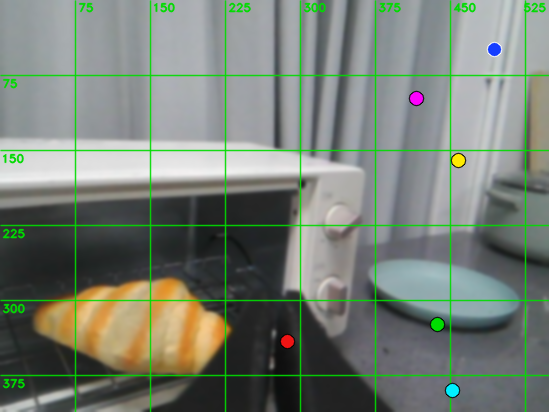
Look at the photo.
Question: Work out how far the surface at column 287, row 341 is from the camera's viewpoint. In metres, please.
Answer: 0.090 m

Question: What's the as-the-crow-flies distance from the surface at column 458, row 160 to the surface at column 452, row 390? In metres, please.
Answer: 0.625 m

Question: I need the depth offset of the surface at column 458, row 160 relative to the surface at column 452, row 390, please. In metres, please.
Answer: 0.525 m

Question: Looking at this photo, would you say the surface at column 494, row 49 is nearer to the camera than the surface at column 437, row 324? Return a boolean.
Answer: False

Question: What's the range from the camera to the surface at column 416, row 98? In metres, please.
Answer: 0.912 m

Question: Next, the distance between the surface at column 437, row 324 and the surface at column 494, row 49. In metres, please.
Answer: 0.658 m

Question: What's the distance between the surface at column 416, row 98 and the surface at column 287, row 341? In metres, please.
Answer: 0.895 m

